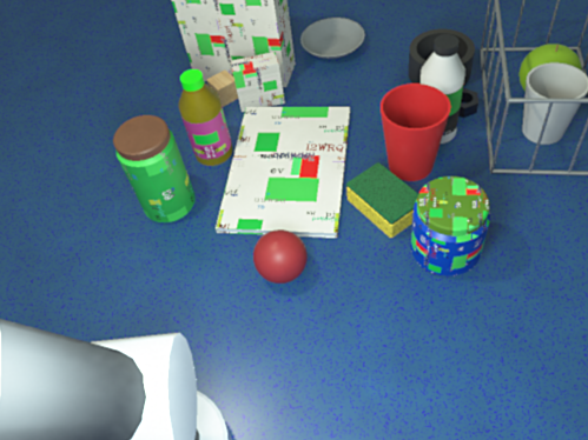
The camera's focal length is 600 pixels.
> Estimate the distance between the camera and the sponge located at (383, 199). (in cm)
About 76.9 cm
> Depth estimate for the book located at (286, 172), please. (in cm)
About 84.9 cm
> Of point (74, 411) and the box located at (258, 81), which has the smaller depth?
Point (74, 411)
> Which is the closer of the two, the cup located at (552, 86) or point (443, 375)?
Point (443, 375)
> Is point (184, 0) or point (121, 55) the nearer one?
Point (184, 0)
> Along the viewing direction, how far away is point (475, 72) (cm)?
About 95.0 cm
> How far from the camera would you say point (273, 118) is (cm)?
About 92.0 cm
